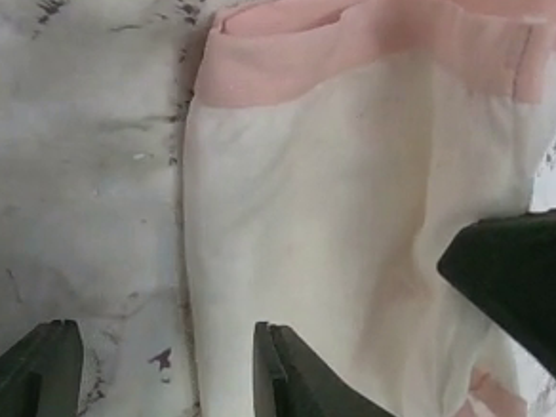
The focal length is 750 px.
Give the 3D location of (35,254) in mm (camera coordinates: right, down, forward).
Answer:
(-49, 9, 145)

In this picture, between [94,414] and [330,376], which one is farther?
[94,414]

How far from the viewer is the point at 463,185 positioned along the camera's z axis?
0.167 meters

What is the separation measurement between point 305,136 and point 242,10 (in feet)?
0.107

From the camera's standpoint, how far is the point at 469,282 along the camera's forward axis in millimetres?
163

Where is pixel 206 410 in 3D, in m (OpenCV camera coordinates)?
(-0.018, 0.052, 0.188)

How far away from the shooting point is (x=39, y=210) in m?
0.144

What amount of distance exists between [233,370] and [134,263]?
0.041 meters

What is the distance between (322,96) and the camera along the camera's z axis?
7.07 inches

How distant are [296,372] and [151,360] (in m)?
0.071

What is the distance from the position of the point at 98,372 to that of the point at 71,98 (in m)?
0.061

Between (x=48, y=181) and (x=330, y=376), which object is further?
(x=48, y=181)

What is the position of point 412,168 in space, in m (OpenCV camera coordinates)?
(0.031, -0.009, 0.180)

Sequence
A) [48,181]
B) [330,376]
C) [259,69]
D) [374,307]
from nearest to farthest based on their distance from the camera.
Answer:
[330,376]
[48,181]
[259,69]
[374,307]

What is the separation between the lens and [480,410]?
186 mm

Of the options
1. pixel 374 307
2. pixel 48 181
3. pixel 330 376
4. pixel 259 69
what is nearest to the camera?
pixel 330 376

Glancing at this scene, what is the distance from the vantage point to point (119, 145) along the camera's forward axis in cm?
15.6

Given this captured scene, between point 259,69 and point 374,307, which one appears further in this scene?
point 374,307

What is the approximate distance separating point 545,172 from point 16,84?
0.803 ft

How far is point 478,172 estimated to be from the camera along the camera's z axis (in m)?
0.165

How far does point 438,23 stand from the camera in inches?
6.66

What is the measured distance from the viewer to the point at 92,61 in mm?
147

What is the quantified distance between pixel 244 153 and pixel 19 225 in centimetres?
5.5
